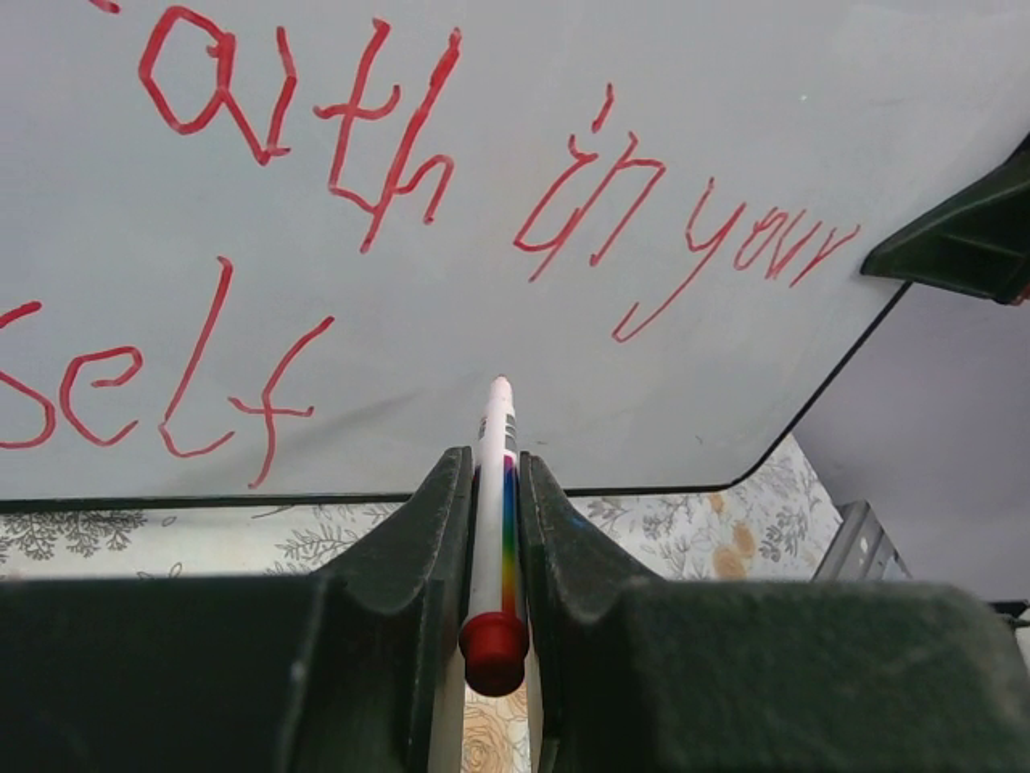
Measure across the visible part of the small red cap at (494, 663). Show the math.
True span ≈ 1.1 cm
Edge pixels: (494, 612), (494, 696)
Span in the image = 696 - 612 = 84 px
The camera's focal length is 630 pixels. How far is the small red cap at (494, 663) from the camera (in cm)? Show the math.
Distance = focal length × true span / span in the image = 630 × 1.1 / 84 = 8.2 cm
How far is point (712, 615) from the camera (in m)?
0.033
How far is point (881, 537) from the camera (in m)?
0.679
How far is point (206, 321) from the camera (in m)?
0.189
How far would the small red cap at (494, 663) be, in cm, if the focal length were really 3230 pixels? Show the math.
Distance = focal length × true span / span in the image = 3230 × 1.1 / 84 = 42.3 cm
